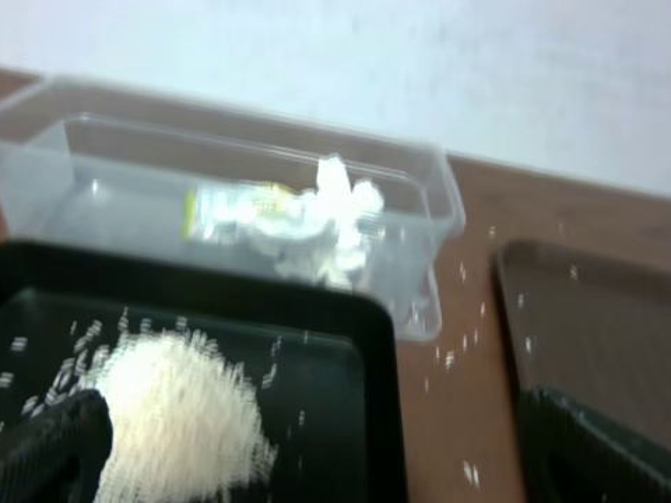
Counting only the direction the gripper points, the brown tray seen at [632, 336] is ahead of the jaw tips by 9.1 inches.
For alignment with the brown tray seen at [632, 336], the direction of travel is right.
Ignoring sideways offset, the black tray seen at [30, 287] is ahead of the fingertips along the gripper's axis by 7.7 inches.
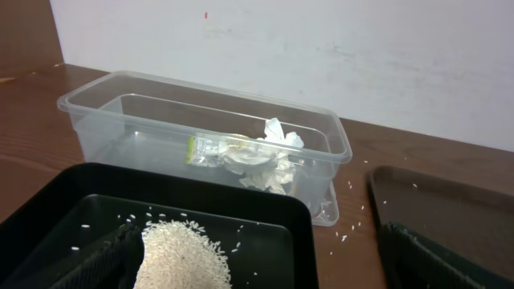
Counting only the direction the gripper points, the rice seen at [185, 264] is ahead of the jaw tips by 4.0 inches.
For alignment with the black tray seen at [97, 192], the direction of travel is left.
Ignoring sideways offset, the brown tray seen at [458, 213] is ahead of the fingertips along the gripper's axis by 8.9 inches.
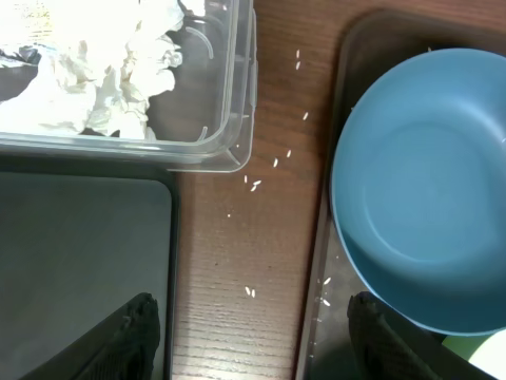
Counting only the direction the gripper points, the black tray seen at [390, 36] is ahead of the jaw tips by 9.7 inches.
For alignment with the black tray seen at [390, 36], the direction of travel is right.
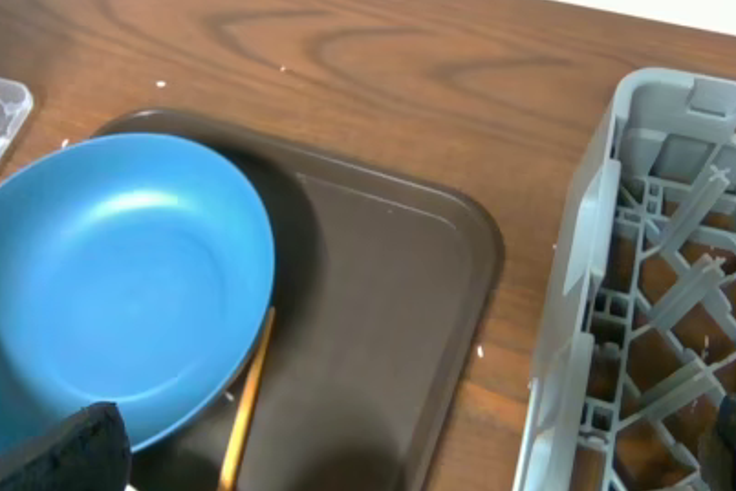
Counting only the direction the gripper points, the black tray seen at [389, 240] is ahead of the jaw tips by 11.1 inches.
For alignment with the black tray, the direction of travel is left.
